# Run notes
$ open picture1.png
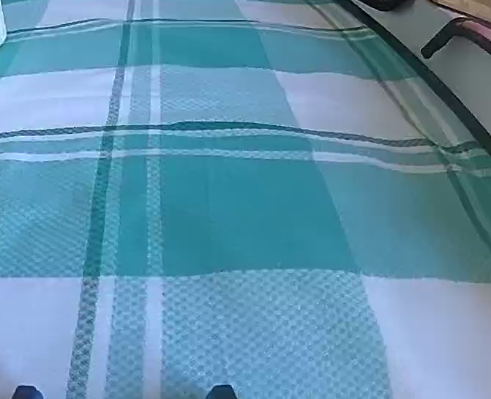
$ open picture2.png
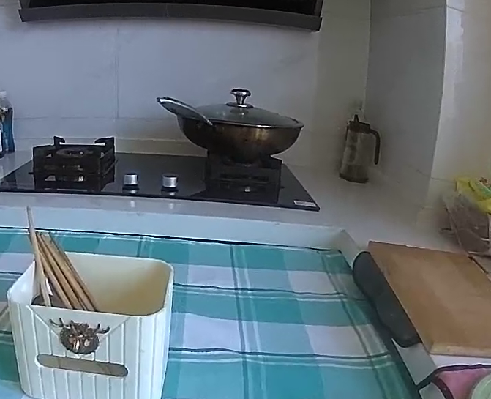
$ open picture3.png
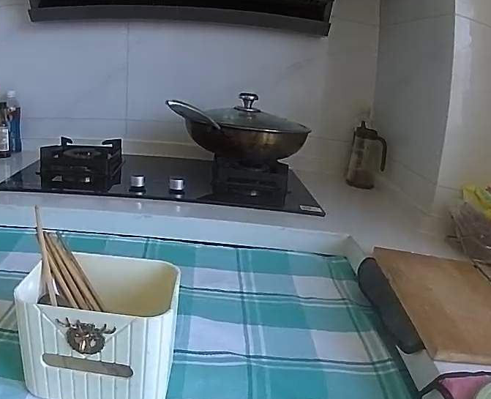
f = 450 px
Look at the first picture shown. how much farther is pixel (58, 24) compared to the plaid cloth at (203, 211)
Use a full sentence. Measured from the camera, pixel (58, 24) sits behind the plaid cloth at (203, 211) by 15.3 centimetres.
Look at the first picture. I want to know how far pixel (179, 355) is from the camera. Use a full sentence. The picture puts pixel (179, 355) at a depth of 12.9 centimetres.
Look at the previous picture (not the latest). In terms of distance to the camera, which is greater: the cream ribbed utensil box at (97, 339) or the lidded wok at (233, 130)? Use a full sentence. Of the cream ribbed utensil box at (97, 339) and the lidded wok at (233, 130), the camera is farther from the lidded wok.
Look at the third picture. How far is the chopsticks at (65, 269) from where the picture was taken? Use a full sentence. Seen from the camera, the chopsticks at (65, 269) lie at a depth of 47.8 centimetres.
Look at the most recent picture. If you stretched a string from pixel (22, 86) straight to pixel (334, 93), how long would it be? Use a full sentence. The distance from pixel (22, 86) to pixel (334, 93) is 99.4 centimetres.
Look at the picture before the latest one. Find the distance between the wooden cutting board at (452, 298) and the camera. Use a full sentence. The wooden cutting board at (452, 298) lies at roughly 60.8 centimetres from the camera.
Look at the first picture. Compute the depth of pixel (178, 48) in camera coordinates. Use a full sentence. The picture puts pixel (178, 48) at a depth of 30.2 centimetres.
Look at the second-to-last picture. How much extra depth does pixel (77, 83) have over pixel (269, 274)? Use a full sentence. Relative to the camera, pixel (77, 83) is deeper than pixel (269, 274) by 53.3 centimetres.
